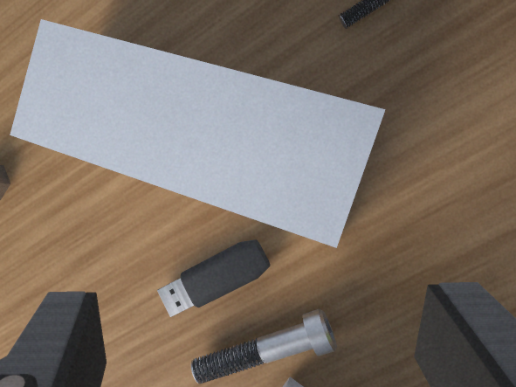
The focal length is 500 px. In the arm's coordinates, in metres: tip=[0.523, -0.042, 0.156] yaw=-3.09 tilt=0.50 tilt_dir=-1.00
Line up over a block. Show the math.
Block: at (198, 129)
Spot straight below the gripper: (297, 271)
Offset right in the image ≈ -0.026 m
Offset up in the image ≈ 0.050 m
Image right, in the arm's axes = (cos(yaw), sin(yaw)) = (cos(-3.09), sin(-3.09)) = (-0.999, -0.052)
Image up, in the arm's axes = (-sin(yaw), cos(yaw)) = (0.052, -0.999)
Move = offset right × image right + offset up × image up = -0.026 × (-0.999, -0.052) + 0.050 × (0.052, -0.999) = (0.029, -0.049) m
Goal = tip + move = (0.523, -0.042) + (0.029, -0.049) = (0.552, -0.091) m
Length of the move = √(0.029² + (-0.049)²) = 0.057 m
Lined up before moving (within 0.02 m)? 0.057 ≥ 0.02, so no
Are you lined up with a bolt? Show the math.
Bolt: at (268, 348)
Spot straight below the gripper: (297, 271)
Offset right in the image ≈ -0.010 m
Offset up in the image ≈ -0.026 m
Image right, in the arm's axes = (cos(yaw), sin(yaw)) = (cos(-3.09), sin(-3.09)) = (-0.999, -0.052)
Image up, in the arm's axes = (-sin(yaw), cos(yaw)) = (0.052, -0.999)
Move = offset right × image right + offset up × image up = -0.010 × (-0.999, -0.052) + (-0.026) × (0.052, -0.999) = (0.009, 0.026) m
Goal = tip + move = (0.523, -0.042) + (0.009, 0.026) = (0.532, -0.016) m
Length of the move = √(0.009² + 0.026²) = 0.028 m
Lined up (within 0.02 m)? 0.028 ≥ 0.02, so no
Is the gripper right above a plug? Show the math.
Plug: at (215, 277)
Spot straight below the gripper: (297, 271)
Offset right in the image ≈ -0.030 m
Offset up in the image ≈ -0.001 m
Image right, in the arm's axes = (cos(yaw), sin(yaw)) = (cos(-3.09), sin(-3.09)) = (-0.999, -0.052)
Image up, in the arm's axes = (-sin(yaw), cos(yaw)) = (0.052, -0.999)
Move = offset right × image right + offset up × image up = -0.030 × (-0.999, -0.052) + (-0.001) × (0.052, -0.999) = (0.030, 0.003) m
Goal = tip + move = (0.523, -0.042) + (0.030, 0.003) = (0.553, -0.039) m
Length of the move = √(0.030² + 0.003²) = 0.030 m
Lined up (within 0.02 m)? 0.030 ≥ 0.02, so no
